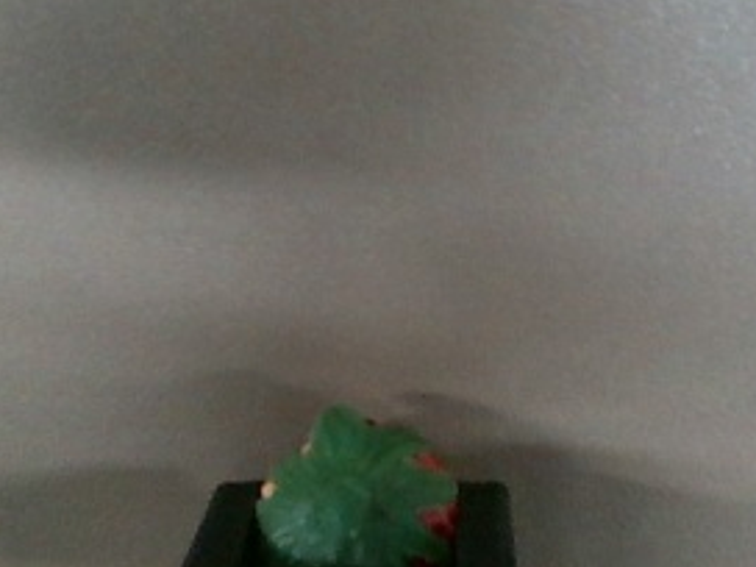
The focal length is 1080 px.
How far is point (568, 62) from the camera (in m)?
0.144
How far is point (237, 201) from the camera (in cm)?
14.8
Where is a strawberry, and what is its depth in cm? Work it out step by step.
Location: (354, 510)
Opposite edges: (262, 533), (454, 533)
Size in the image = 454 − 262 = 192 px
Physical size ≈ 2.4 cm
Distance from the camera = focal length × physical size ÷ size in the image = 1080 × 2.4 ÷ 192 = 13.5 cm
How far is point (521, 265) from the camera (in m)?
0.148
